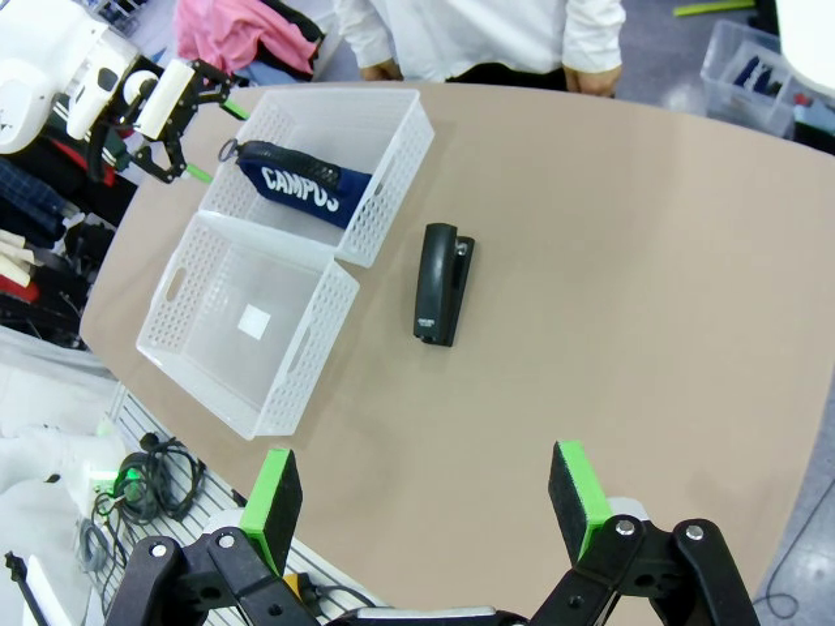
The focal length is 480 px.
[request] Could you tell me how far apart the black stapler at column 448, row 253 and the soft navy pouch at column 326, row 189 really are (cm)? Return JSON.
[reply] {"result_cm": 17.7}
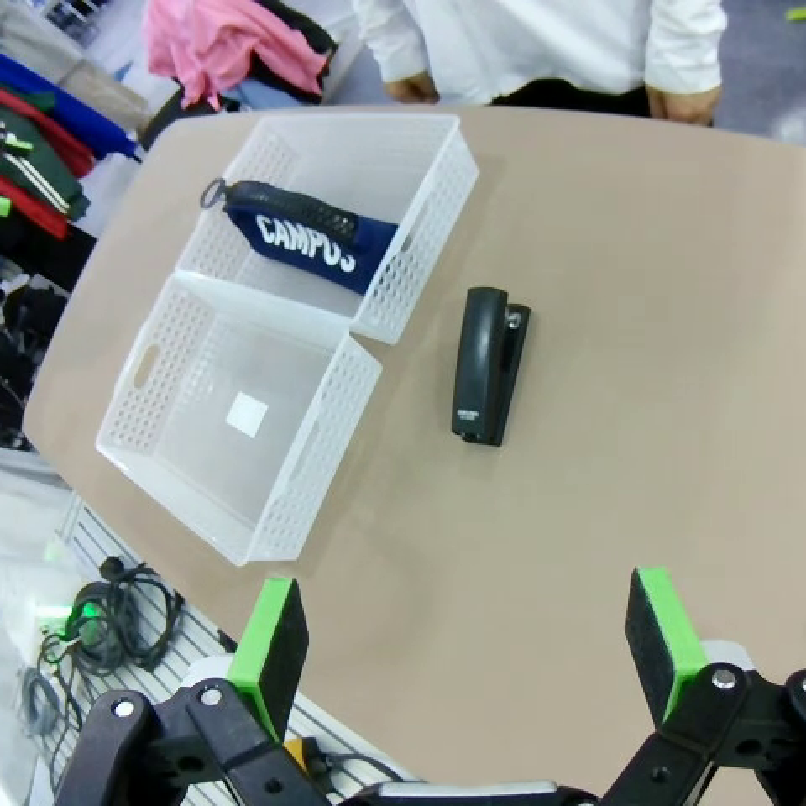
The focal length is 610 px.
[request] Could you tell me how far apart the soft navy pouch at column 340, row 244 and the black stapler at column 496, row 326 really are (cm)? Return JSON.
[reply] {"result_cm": 17.7}
